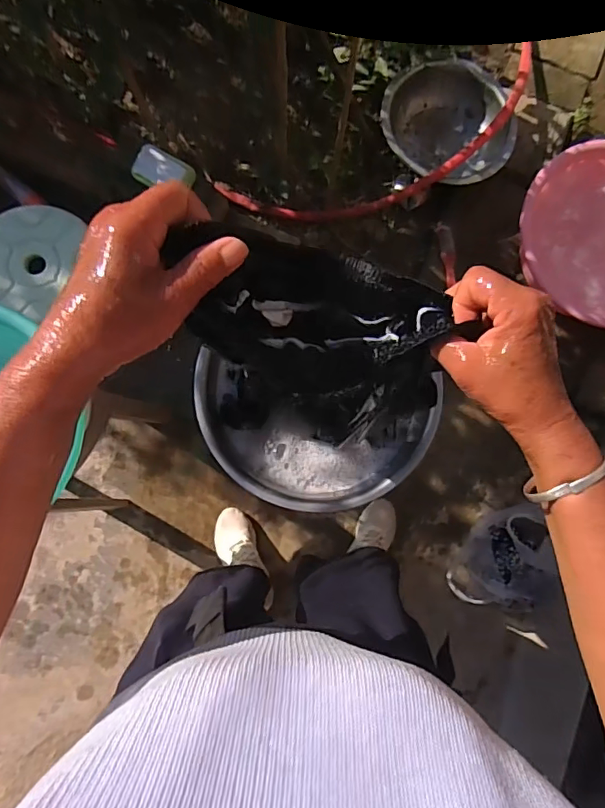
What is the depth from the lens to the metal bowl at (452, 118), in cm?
131.4
